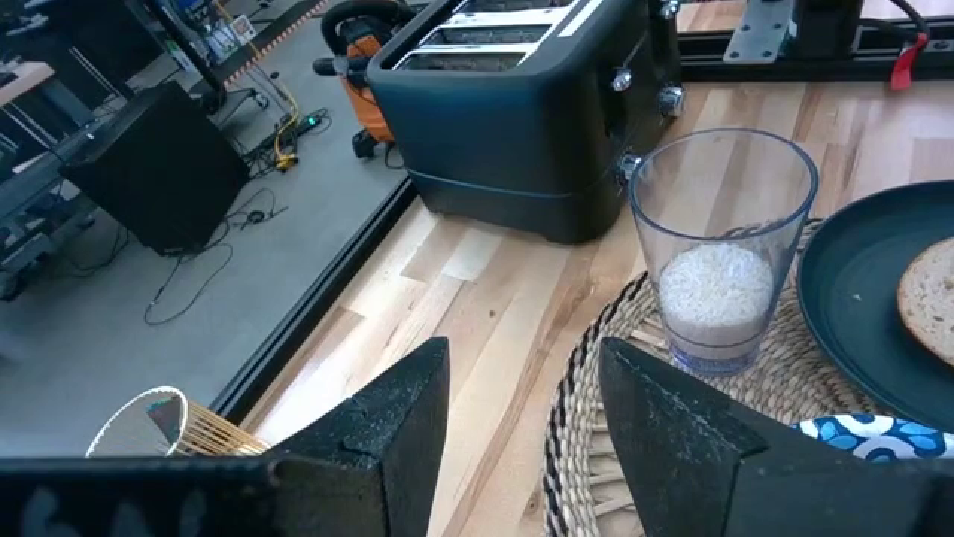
Input: Alignment to the patterned bowl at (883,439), two components please: lateral and vertical. (in inches) Format: JSON Count right and up as positive.
Output: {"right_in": 7.3, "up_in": -4.0}
Input: distance camera the teal plate at (869,240)
(in inches) Format: JSON
Output: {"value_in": 13.1}
Input: What's the depth of the patterned bowl in this frame? (in inches) Format: JSON
Output: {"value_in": 9.2}
Input: Is the tool tip left of the teal plate at (869,240)? Format: JSON
Output: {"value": true}
